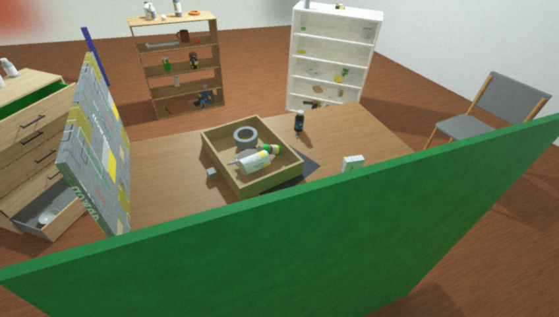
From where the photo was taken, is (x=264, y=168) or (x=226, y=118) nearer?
(x=264, y=168)

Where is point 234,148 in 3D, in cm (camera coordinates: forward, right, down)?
(126.4, -21.3, -4.8)

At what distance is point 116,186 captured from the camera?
880 mm

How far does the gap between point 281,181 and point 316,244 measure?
0.491 metres

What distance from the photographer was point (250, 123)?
1357 mm

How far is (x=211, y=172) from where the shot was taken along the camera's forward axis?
1.097 metres

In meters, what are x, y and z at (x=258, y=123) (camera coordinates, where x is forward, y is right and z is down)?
(1.359, -0.109, -0.176)

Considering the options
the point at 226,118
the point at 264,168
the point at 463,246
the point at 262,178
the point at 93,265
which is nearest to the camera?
the point at 93,265

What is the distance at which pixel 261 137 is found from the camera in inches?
52.65

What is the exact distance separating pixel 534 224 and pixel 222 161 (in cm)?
246.3

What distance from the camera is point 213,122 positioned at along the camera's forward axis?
2.834 metres

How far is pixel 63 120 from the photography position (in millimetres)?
1866

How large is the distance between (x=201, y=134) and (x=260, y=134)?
0.290 meters

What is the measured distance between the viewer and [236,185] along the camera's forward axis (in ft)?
3.302

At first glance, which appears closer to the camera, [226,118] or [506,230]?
[506,230]

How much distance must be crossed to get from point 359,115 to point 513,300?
4.871 ft

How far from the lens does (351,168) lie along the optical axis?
1.171 meters
